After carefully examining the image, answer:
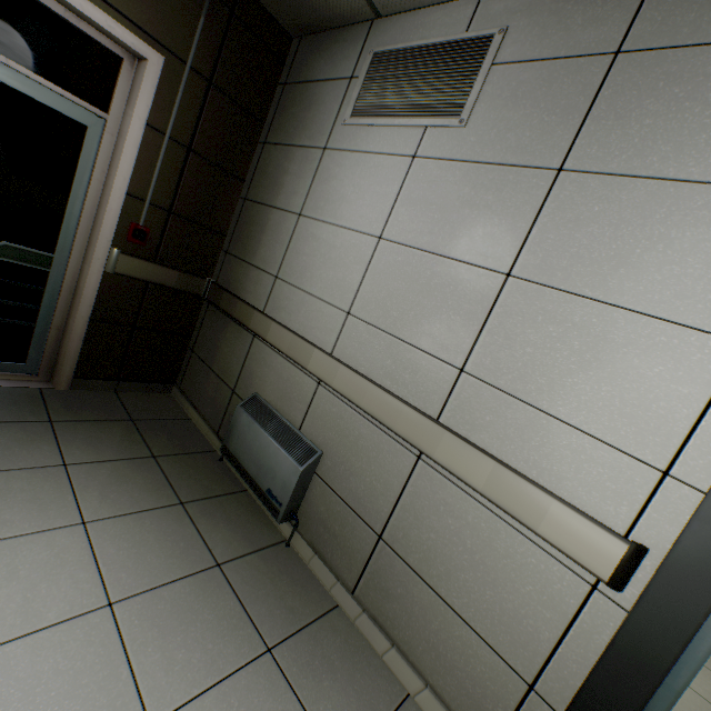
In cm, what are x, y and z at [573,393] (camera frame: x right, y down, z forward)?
(87, 15, 142)

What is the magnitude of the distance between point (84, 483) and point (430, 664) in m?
2.06

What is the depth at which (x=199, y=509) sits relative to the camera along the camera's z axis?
221 centimetres

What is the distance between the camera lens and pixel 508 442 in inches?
60.9

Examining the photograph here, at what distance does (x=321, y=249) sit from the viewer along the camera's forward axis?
2430mm

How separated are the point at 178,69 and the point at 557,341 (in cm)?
305

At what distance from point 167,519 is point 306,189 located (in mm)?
2347

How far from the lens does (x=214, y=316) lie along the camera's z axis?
3184mm

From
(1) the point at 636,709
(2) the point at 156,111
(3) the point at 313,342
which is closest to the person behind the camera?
(1) the point at 636,709

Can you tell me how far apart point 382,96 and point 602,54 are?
3.91 feet

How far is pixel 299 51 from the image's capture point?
2.88 metres

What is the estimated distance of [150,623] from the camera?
1.50 metres

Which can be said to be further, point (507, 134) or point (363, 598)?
point (363, 598)

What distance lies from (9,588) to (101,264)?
209cm

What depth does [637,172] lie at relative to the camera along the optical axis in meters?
1.38

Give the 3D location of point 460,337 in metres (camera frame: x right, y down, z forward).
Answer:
(0.51, -0.09, 1.74)

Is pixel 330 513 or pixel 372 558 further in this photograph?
pixel 330 513

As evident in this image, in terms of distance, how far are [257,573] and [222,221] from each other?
9.02 ft

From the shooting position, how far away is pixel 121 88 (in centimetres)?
244

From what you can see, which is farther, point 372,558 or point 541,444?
point 372,558

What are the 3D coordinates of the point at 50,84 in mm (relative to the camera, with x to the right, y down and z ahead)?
(-1900, -1685, 2215)

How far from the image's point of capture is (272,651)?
1590 millimetres

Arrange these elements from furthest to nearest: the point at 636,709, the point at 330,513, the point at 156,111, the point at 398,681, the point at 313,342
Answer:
the point at 156,111
the point at 313,342
the point at 330,513
the point at 398,681
the point at 636,709
